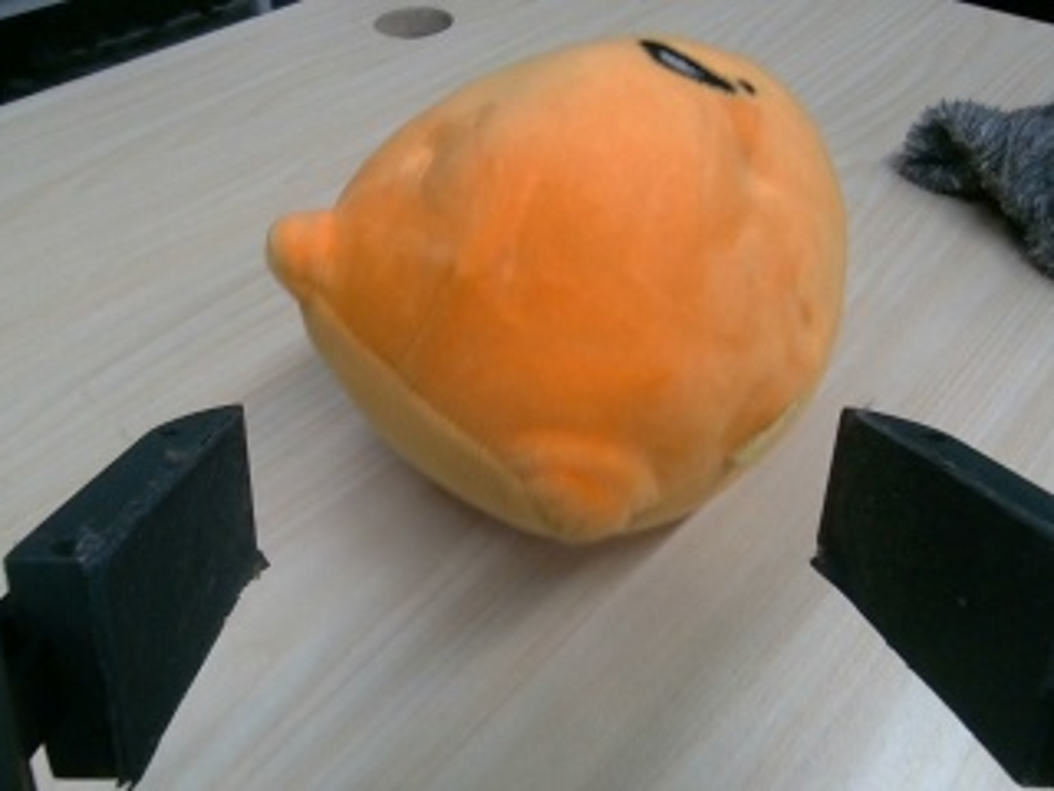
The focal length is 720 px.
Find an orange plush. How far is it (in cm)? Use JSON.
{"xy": [564, 275], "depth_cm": 14.0}
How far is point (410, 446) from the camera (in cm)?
16.9
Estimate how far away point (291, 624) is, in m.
0.187
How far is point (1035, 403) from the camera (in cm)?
22.8
